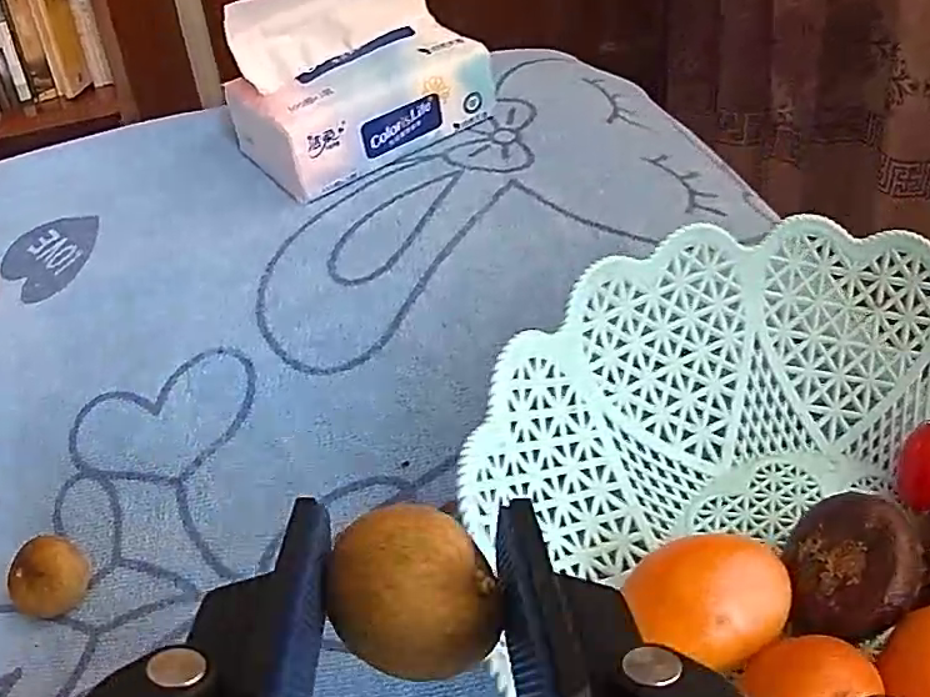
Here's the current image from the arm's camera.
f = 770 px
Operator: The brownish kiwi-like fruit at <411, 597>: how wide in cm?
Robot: approximately 2.5 cm
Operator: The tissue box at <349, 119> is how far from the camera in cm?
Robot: approximately 37.5 cm
